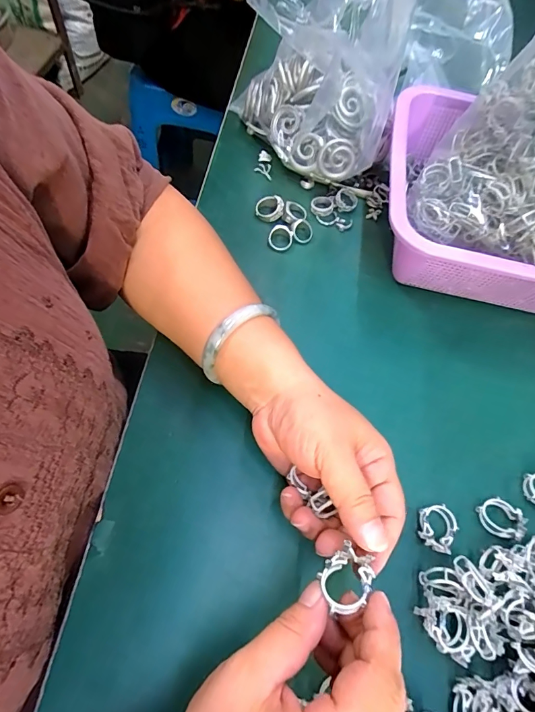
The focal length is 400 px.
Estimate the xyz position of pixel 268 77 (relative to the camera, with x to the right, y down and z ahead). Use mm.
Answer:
(1, -284, 404)

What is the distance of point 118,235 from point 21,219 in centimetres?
6.6

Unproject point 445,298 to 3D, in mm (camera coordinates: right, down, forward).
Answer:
(171, -55, 379)

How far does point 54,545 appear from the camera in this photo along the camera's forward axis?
0.199 meters

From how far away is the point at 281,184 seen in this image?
42.4 cm

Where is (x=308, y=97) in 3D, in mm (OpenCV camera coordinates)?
(41, -259, 396)

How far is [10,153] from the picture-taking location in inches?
7.47

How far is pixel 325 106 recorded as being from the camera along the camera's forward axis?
38.5 cm

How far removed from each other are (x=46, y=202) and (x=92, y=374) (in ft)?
0.336

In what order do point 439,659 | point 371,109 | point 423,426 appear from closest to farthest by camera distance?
point 439,659
point 423,426
point 371,109

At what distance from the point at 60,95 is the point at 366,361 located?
0.950ft

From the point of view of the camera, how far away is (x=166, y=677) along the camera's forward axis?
0.231 metres

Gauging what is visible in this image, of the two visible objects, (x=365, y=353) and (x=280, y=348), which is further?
(x=365, y=353)

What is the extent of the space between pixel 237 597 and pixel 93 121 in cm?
31.5

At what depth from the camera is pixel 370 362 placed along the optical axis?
1.145 feet

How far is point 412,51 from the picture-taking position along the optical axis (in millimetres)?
461

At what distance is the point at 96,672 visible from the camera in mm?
231

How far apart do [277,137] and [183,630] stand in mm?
432

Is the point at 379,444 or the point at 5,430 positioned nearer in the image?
the point at 5,430

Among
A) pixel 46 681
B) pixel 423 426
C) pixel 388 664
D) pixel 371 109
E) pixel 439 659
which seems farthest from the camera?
pixel 371 109

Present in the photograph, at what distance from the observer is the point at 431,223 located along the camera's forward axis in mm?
341

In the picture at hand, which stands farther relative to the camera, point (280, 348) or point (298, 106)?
point (298, 106)
